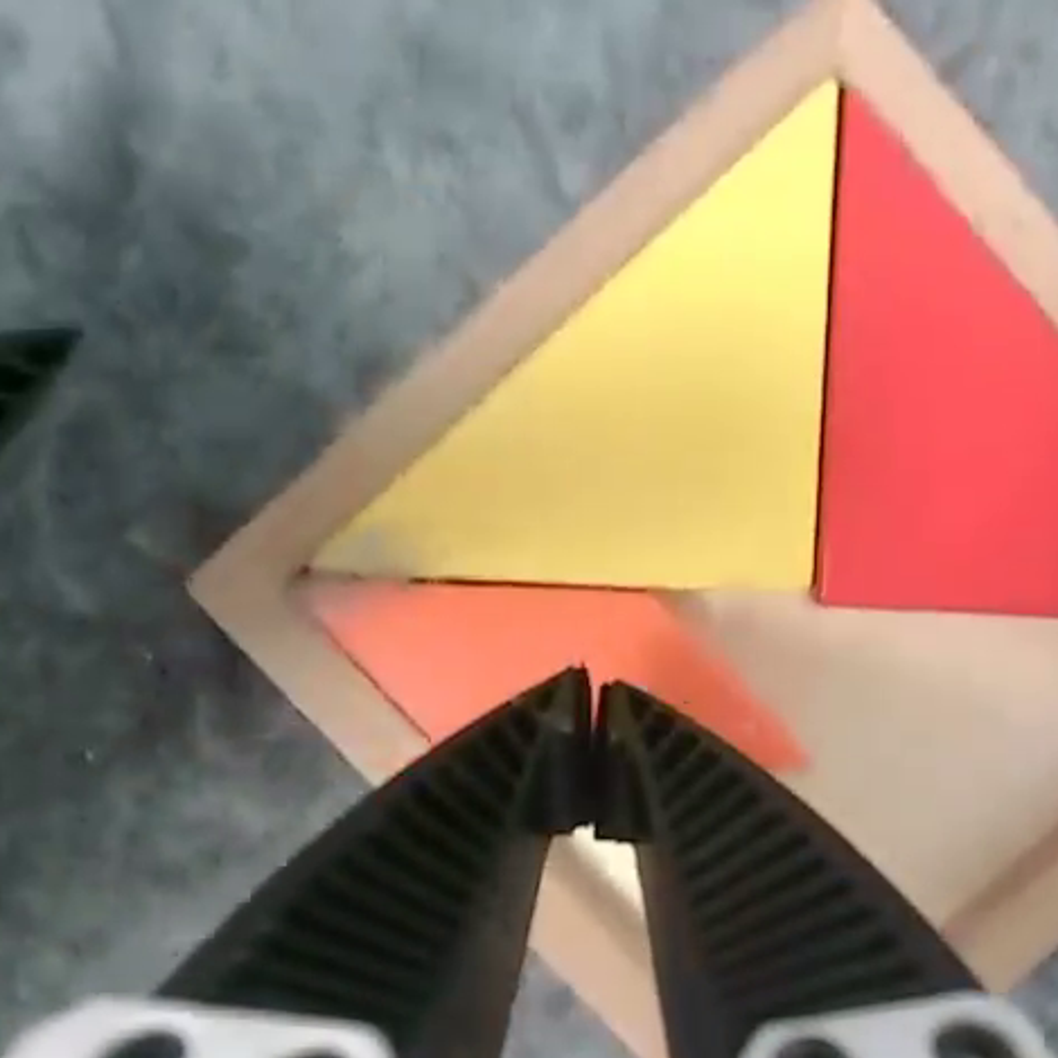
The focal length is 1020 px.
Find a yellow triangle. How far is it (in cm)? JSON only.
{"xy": [648, 441], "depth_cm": 14.0}
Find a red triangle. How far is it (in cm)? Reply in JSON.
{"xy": [964, 431], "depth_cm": 14.1}
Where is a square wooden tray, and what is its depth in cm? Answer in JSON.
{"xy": [1038, 249], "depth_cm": 14.0}
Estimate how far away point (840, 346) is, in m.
0.140
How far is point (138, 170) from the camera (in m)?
0.146
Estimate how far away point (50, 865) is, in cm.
15.1
